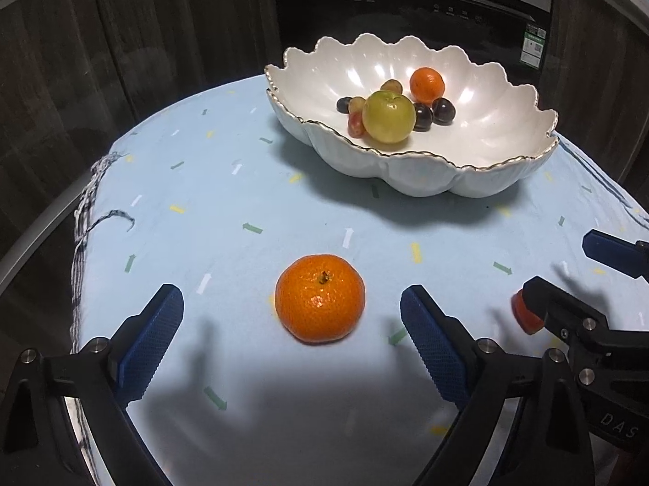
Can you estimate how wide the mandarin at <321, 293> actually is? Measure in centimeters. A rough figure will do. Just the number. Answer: 4
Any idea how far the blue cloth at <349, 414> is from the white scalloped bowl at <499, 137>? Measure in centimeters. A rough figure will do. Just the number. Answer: 28
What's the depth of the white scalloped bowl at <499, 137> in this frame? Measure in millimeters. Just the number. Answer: 225
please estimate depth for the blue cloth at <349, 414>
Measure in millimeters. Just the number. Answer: 109
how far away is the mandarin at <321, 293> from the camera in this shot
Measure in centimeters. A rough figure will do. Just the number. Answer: 12
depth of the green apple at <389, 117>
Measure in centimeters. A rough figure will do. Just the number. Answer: 21
